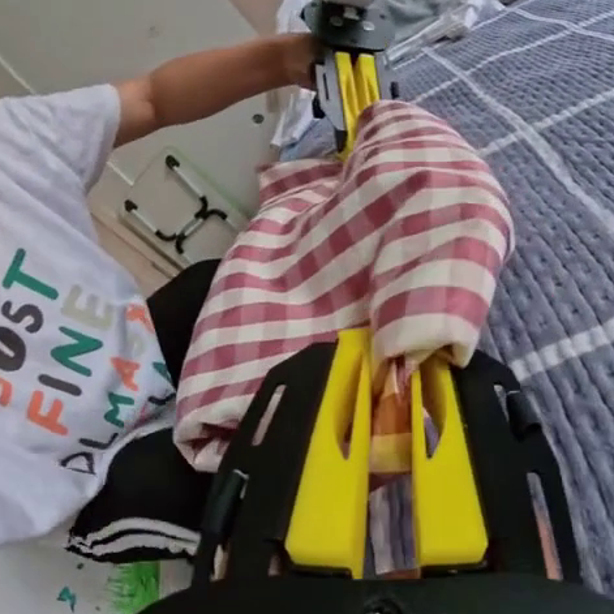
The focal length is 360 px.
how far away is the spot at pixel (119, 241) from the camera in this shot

approx. 1.62 m

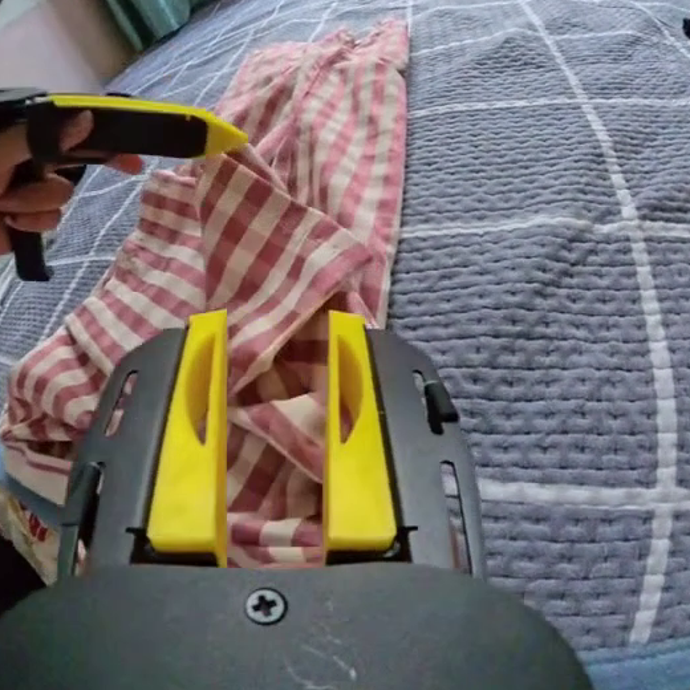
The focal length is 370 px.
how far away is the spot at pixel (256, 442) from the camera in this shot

approx. 0.19 m

